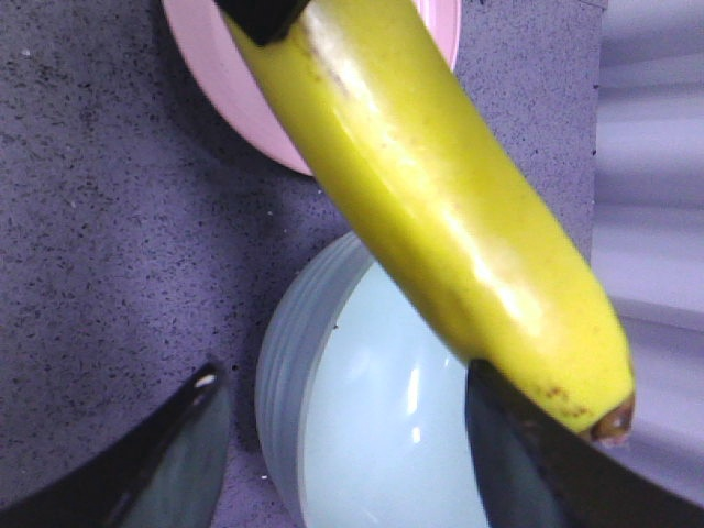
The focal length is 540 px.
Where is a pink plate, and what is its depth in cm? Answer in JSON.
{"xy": [218, 68], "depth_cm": 25.6}
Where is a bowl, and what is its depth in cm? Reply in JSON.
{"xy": [360, 387], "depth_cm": 34.9}
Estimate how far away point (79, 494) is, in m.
0.068
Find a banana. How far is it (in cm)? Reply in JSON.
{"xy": [358, 83], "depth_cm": 11.7}
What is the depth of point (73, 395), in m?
0.242
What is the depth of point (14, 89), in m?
0.213
